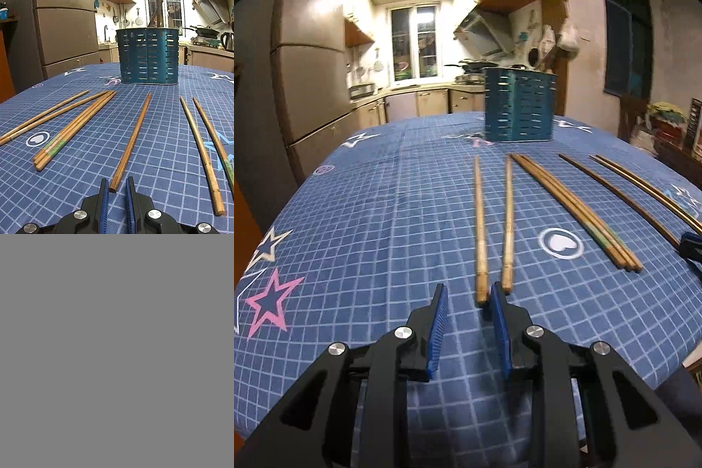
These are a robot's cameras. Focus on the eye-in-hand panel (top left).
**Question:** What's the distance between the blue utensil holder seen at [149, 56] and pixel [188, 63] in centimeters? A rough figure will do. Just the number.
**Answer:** 160

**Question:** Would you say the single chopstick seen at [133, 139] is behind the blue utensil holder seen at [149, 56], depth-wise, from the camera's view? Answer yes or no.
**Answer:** no

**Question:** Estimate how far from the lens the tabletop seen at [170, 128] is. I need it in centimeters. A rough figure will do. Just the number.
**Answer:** 20

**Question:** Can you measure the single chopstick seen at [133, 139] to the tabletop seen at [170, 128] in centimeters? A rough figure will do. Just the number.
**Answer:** 6

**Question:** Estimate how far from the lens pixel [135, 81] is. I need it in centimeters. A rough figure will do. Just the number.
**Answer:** 40

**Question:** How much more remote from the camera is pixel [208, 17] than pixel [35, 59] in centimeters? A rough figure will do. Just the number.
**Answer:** 115

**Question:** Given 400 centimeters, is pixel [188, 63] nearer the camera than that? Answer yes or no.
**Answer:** yes

